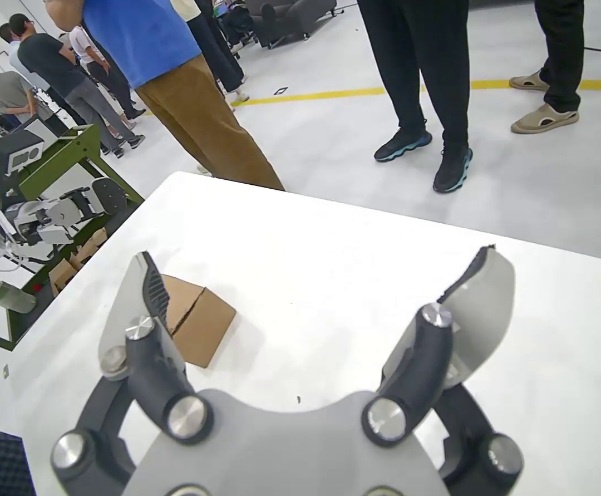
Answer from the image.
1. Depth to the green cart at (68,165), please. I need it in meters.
It's roughly 0.731 meters from the lens.
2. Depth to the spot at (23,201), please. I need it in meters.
It's roughly 0.372 meters from the lens.
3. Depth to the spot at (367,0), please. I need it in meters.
It's roughly 0.815 meters from the lens.
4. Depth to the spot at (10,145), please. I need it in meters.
It's roughly 0.305 meters from the lens.
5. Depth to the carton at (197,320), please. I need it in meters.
It's roughly 0.319 meters from the lens.
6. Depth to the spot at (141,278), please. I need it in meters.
It's roughly 0.098 meters from the lens.
